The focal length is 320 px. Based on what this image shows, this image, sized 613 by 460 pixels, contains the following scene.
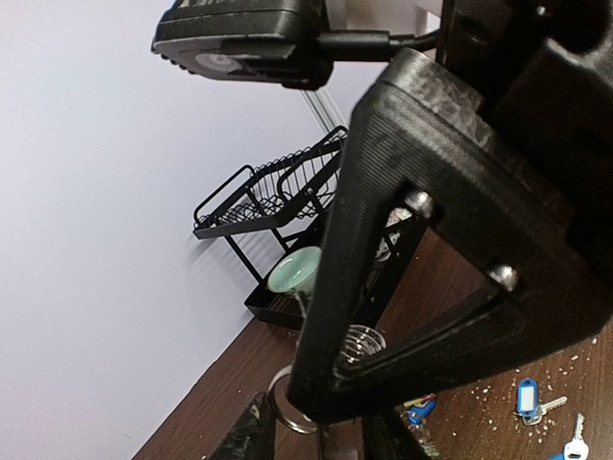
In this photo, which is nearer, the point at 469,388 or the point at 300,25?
the point at 300,25

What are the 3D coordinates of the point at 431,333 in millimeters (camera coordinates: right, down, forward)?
(27, 22, 69)

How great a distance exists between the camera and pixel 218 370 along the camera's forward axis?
1.967 ft

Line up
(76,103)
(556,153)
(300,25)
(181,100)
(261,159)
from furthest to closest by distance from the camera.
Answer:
1. (261,159)
2. (181,100)
3. (76,103)
4. (300,25)
5. (556,153)

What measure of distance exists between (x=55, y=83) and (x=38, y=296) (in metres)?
0.399

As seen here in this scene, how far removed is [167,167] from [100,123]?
16.8 centimetres

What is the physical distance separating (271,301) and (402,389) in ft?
1.993

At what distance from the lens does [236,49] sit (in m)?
0.069

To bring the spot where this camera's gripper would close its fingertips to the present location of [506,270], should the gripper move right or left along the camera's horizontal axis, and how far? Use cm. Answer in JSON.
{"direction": "right", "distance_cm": 3.4}

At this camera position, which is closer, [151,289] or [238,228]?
[238,228]

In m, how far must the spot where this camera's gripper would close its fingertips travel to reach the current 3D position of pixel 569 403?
0.317

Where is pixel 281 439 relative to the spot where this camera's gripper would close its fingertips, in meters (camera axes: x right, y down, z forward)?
(-0.050, 0.228, 0.300)

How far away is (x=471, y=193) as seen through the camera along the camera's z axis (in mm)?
49

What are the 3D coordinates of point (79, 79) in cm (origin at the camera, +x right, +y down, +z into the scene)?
(-46.2, -31.4, 46.0)

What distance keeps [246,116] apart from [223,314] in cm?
45.4

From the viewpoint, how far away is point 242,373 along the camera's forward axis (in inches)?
21.93

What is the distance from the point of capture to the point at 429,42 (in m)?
0.063

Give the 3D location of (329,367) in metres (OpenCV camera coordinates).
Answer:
(0.003, 0.031, 0.074)

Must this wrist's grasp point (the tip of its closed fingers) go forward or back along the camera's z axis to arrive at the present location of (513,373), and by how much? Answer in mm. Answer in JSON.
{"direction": "forward", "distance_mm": 208}

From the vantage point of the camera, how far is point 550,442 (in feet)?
0.707

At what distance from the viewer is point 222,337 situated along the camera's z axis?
2.131ft

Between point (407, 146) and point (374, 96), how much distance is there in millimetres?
11

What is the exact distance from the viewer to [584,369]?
247 mm

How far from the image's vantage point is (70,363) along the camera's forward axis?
1.453ft

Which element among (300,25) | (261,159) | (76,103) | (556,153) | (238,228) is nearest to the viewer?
(556,153)

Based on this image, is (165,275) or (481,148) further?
(165,275)

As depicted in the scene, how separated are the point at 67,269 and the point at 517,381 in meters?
0.700
